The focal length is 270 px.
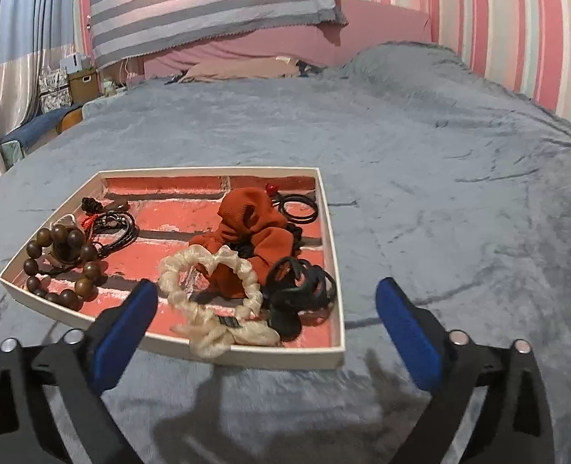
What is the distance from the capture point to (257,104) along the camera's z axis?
2.378 feet

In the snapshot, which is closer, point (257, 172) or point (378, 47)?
point (257, 172)

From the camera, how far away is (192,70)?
51.49 inches

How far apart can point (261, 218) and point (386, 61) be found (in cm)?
129.8

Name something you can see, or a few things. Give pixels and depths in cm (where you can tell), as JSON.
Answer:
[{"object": "white-rimmed tray", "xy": [178, 347], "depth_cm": 15.2}, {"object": "rust-orange scrunchie", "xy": [254, 225], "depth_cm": 22.4}, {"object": "cream scrunchie", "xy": [217, 308]}, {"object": "grey bed cover", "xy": [438, 191], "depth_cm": 35.4}]

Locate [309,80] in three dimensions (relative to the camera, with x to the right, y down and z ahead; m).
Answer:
(0.120, -0.685, 1.086)

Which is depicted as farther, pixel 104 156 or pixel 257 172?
pixel 104 156

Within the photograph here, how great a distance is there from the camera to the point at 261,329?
164 millimetres

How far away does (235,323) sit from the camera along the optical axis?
0.169 meters

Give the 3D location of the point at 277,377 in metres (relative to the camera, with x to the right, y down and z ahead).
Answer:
(-0.004, 0.099, 0.163)

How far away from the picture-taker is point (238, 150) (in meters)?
0.451

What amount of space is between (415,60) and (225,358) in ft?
4.876

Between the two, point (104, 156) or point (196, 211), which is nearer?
point (196, 211)

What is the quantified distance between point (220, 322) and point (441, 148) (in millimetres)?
531

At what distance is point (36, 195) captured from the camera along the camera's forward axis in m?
0.335

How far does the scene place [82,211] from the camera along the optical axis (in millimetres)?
298

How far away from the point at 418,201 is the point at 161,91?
3.623ft

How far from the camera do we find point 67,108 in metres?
1.262
